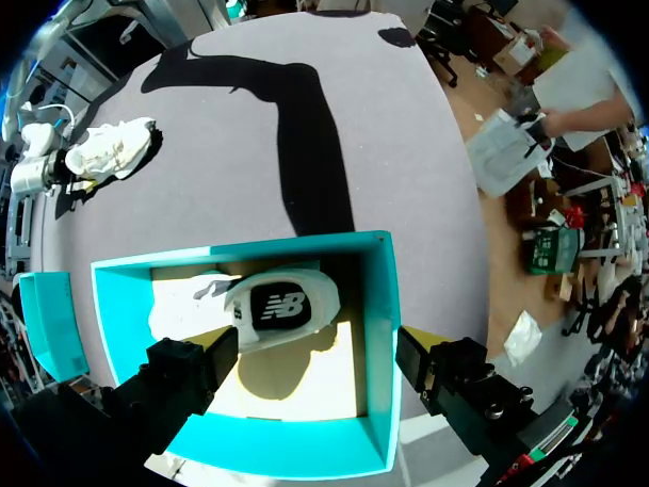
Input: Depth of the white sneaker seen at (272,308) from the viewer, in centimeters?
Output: It's about 26.7 centimeters away.
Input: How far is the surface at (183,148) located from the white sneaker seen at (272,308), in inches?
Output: 13.0 inches or so.
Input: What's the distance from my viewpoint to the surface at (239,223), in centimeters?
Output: Close to 32.4 centimeters.
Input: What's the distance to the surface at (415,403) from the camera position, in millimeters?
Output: About 298 millimeters.
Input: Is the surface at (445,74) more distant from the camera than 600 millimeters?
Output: Yes.
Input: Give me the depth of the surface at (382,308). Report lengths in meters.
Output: About 0.210 meters.
